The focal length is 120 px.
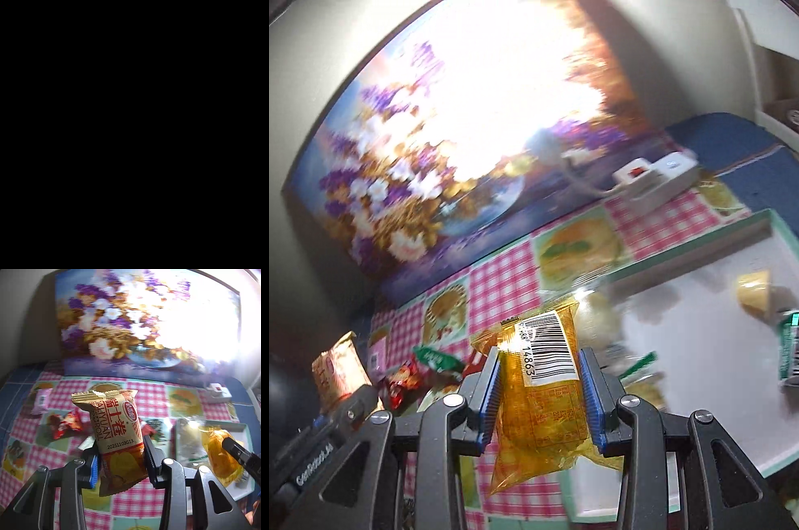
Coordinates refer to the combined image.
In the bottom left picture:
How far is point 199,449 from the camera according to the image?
0.862ft

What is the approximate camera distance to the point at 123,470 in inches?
3.41

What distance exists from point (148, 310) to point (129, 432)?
1.079 feet

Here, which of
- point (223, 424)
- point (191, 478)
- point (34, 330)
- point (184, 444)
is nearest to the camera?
point (191, 478)

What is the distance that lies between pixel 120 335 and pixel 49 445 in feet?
1.193

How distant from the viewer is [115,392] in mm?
116

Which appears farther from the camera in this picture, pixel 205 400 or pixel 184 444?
pixel 205 400

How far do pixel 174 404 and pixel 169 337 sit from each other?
0.198m

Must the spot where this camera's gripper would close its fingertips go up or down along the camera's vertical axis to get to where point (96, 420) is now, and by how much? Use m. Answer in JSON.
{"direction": "up", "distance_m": 0.026}

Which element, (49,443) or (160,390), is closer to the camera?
(49,443)

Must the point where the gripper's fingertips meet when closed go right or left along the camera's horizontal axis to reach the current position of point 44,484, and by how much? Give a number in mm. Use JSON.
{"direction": "left", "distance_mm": 41}

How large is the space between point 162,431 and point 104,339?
0.307 meters

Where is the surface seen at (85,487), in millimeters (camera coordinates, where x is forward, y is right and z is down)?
(60, -28, 56)

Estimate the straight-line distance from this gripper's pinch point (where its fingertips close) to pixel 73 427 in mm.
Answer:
188

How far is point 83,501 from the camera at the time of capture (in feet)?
0.600

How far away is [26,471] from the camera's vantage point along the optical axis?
19.5cm

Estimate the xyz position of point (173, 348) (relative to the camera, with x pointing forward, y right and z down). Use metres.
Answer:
(0.333, 0.132, -0.154)

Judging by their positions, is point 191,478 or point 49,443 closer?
point 191,478

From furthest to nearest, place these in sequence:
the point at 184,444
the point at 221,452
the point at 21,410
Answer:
the point at 21,410 > the point at 184,444 > the point at 221,452

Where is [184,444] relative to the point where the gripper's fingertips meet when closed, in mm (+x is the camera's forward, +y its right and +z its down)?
(119, 134, 56)

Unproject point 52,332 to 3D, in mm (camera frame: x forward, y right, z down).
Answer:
(396, -328, -296)

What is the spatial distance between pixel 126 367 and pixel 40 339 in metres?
0.437

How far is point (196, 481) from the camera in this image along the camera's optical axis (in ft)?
0.198

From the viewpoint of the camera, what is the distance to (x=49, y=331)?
389 millimetres

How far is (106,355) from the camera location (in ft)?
1.196

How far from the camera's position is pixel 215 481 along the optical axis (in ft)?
0.166

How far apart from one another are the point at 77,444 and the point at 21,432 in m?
0.215
